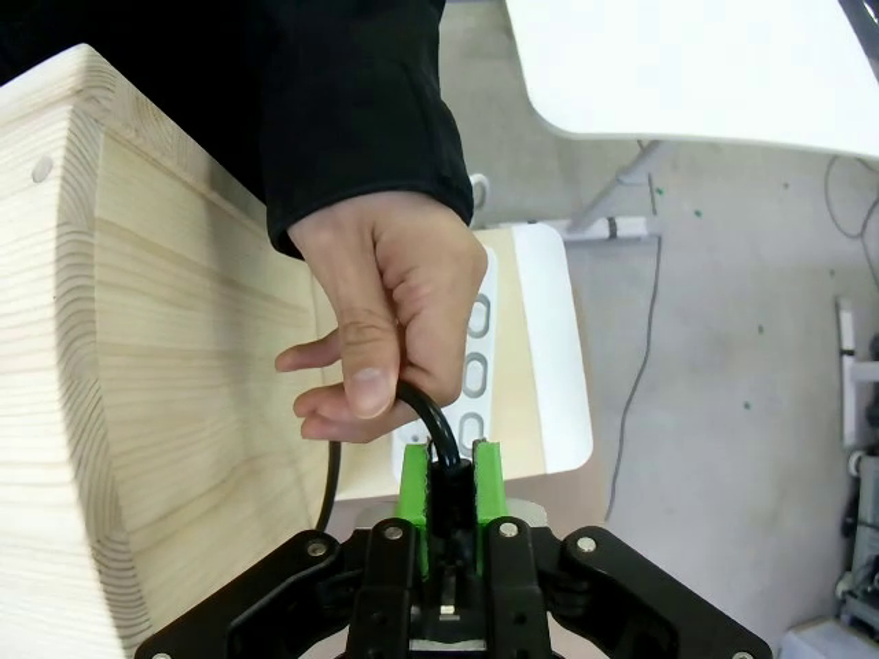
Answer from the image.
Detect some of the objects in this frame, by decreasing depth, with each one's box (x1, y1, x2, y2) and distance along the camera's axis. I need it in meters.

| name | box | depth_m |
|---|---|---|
| white table | [507, 0, 879, 231] | 0.472 |
| white table | [316, 225, 593, 501] | 0.383 |
| white power strip | [391, 247, 499, 482] | 0.346 |

